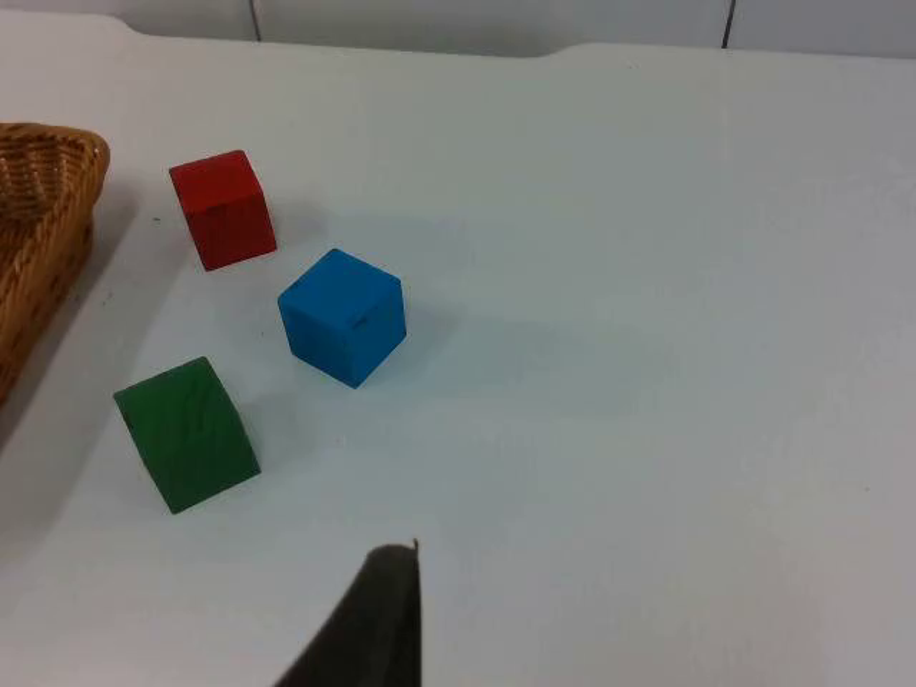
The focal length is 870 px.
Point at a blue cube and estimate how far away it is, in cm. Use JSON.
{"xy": [345, 317], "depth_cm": 47.1}
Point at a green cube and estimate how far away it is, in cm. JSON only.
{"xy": [188, 434], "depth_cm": 42.4}
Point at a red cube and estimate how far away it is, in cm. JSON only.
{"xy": [222, 211], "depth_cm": 54.1}
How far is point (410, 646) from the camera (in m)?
0.10
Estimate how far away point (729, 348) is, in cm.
51.2
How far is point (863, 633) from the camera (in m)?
0.40
